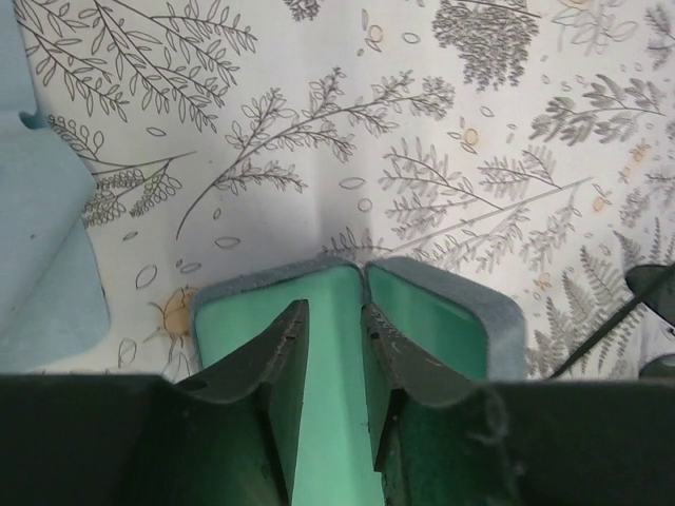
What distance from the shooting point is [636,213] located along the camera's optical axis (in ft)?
0.846

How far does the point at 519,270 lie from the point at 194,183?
0.569 feet

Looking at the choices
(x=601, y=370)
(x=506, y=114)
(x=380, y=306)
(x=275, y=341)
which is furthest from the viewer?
(x=601, y=370)

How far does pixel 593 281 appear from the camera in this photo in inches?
10.07

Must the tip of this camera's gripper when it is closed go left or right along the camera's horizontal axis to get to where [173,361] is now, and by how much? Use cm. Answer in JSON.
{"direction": "left", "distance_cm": 6.1}

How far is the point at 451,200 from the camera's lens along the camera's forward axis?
19.4 centimetres

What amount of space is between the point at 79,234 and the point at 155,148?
3.8 centimetres

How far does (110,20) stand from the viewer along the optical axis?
4.87 inches

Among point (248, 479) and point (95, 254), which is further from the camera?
point (95, 254)

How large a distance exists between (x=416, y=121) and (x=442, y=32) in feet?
0.125

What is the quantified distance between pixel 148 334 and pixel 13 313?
4.2 centimetres

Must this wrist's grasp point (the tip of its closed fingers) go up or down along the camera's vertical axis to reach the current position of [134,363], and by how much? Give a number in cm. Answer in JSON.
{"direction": "down", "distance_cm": 2.0}

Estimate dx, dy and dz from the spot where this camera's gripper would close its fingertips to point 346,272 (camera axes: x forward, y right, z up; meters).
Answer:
(0.011, 0.005, 0.013)

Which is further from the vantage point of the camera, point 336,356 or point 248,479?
point 336,356

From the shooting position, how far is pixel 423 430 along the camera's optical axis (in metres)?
0.048

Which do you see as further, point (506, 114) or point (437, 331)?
point (506, 114)

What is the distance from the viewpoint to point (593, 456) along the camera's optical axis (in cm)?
3.0

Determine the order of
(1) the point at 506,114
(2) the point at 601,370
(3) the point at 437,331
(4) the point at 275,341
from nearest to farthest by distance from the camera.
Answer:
(4) the point at 275,341
(3) the point at 437,331
(1) the point at 506,114
(2) the point at 601,370

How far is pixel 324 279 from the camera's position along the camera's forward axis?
0.157 metres

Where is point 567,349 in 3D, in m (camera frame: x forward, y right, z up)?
(0.261, 0.147, -0.059)

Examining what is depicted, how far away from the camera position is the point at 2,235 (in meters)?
0.117

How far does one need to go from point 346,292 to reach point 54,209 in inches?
4.01

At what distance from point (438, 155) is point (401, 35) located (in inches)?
2.05

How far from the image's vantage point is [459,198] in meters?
0.196

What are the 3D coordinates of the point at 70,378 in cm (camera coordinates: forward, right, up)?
(3.4, -2.2, -1.0)

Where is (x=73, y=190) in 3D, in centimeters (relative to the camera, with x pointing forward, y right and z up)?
(12.6, -8.2, 2.1)

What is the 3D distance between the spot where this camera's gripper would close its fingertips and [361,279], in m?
0.021
